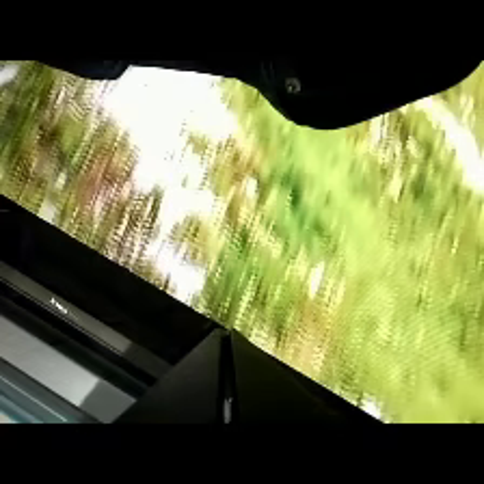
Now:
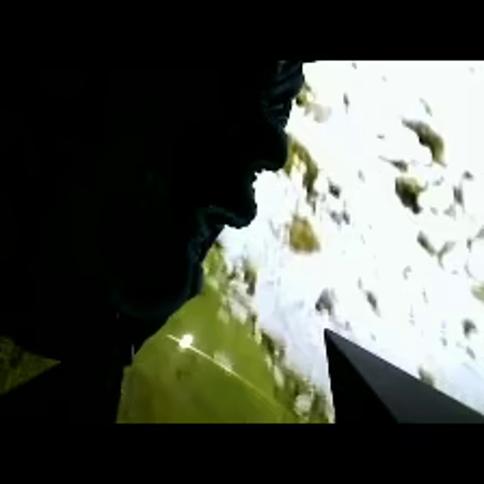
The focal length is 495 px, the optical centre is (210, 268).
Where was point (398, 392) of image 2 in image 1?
on the gripper
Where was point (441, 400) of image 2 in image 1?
on the gripper
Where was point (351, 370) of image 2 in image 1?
on the gripper
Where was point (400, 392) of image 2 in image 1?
on the gripper
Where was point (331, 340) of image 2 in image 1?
on the gripper
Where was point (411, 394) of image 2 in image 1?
on the gripper
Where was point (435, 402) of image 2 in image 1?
on the gripper
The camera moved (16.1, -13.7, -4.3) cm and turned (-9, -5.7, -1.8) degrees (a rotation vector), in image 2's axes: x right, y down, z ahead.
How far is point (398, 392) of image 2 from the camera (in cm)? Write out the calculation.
Same point in image 1: it moves with the camera, so can't triangulate
Depth by eye: about 14.1 cm
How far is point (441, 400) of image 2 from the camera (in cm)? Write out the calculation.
Same point in image 1: it moves with the camera, so can't triangulate
Depth by eye: about 13.7 cm
